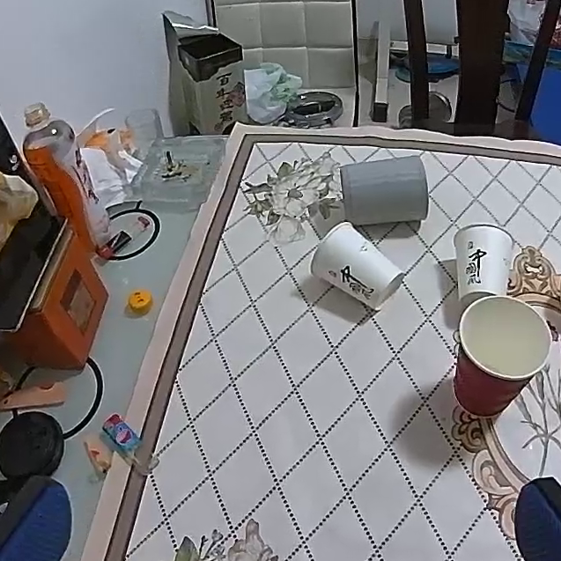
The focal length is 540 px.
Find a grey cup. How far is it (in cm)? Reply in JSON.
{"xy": [383, 190], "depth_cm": 65.2}
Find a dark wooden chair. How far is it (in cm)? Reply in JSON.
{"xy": [478, 24], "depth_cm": 117.1}
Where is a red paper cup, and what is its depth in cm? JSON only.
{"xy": [496, 354], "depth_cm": 46.4}
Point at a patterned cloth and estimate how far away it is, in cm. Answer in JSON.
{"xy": [373, 518], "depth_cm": 48.8}
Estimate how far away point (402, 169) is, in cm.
65.0
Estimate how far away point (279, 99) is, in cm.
136.1
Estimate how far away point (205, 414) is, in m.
0.570
